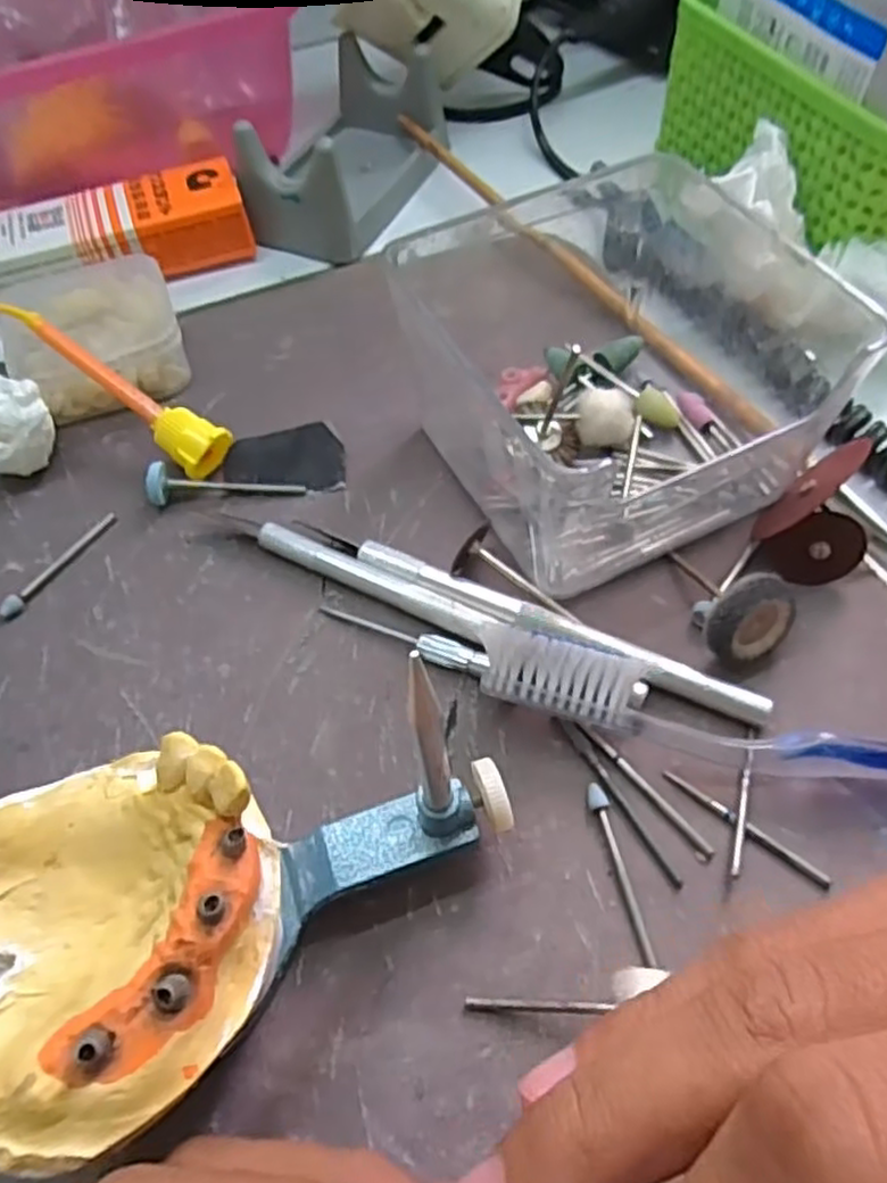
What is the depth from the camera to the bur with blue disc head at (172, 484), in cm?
24.0
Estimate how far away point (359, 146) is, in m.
0.30
